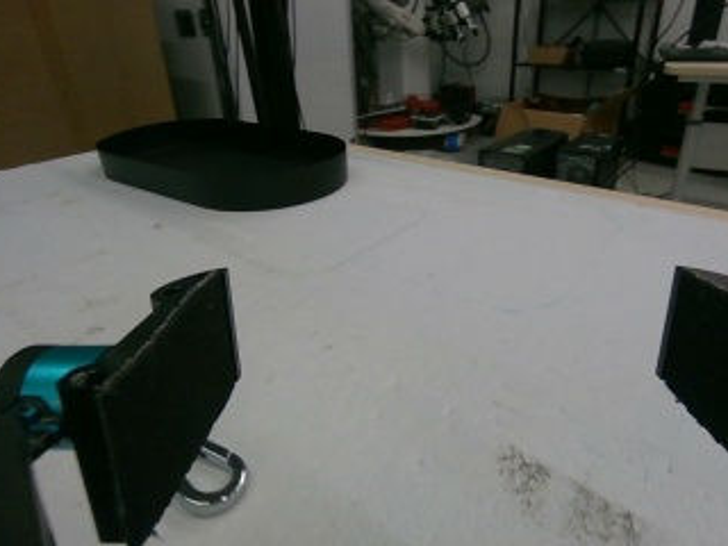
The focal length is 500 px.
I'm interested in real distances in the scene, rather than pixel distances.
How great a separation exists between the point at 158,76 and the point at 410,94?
1.818 m

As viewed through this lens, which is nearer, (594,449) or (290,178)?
(594,449)

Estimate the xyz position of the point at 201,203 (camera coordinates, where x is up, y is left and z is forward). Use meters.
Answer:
(0.058, 0.136, 0.425)

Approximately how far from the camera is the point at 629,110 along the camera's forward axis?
251.1cm

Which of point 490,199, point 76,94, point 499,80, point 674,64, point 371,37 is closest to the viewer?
point 490,199

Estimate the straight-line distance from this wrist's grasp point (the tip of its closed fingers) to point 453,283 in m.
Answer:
0.179

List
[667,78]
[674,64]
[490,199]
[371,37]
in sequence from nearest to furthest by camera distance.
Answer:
[490,199], [674,64], [667,78], [371,37]

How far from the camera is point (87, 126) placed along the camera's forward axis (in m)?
1.819

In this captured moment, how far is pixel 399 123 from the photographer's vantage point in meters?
3.160

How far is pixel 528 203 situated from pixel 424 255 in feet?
0.410

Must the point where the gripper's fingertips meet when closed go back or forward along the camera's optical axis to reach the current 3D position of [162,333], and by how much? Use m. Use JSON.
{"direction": "back", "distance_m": 0.036}

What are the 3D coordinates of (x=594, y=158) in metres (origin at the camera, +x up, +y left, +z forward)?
(0.382, -0.768, 1.593)

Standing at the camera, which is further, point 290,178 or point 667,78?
point 667,78

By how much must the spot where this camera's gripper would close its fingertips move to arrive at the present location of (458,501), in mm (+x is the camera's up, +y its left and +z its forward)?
(-69, -15, 49)

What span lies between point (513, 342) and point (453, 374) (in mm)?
37

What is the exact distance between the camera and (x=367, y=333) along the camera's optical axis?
24.8 centimetres

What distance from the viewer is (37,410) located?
0.220 feet

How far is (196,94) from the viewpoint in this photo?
8.013ft

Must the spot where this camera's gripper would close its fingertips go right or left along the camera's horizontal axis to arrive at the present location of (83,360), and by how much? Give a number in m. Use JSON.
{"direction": "left", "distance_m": 0.055}

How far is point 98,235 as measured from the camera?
0.386 m

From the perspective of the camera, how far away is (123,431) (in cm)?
6.6

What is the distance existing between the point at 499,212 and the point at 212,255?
21.3cm

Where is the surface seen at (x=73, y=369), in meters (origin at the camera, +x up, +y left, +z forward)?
(-0.013, 0.039, 0.068)

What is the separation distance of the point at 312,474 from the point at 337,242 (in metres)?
0.196

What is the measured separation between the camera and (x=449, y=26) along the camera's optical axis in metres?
3.107

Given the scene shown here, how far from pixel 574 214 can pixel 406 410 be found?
0.241m

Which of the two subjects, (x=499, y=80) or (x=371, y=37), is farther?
(x=499, y=80)
